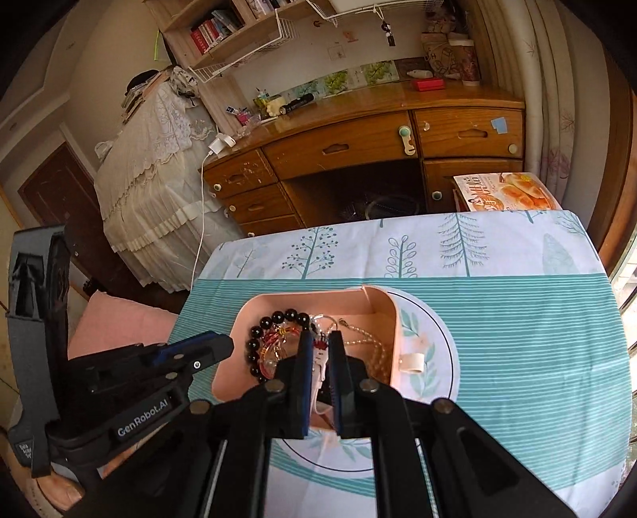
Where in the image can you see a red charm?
(319,344)

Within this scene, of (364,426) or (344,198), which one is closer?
(364,426)

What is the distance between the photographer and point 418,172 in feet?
2.410

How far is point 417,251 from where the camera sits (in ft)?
0.934

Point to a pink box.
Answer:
(391,342)

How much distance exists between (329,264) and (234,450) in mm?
286

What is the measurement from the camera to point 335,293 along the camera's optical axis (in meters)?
0.237

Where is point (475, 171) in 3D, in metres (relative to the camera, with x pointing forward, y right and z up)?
(0.565, 0.461, 0.304)

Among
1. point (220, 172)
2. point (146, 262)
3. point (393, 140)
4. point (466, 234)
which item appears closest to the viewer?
point (466, 234)

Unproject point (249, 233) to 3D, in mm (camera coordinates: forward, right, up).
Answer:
(1127, -340, 197)

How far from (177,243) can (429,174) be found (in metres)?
1.267

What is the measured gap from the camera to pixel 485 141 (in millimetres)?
483

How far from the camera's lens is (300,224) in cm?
99.5

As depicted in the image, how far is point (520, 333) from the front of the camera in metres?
0.171

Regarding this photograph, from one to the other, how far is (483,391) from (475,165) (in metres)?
0.654

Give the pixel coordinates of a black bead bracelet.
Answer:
(275, 318)

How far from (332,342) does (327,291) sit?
0.417 ft

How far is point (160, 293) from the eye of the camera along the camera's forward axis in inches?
68.84

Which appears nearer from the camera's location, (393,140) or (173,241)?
(393,140)

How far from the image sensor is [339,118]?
23.04 inches
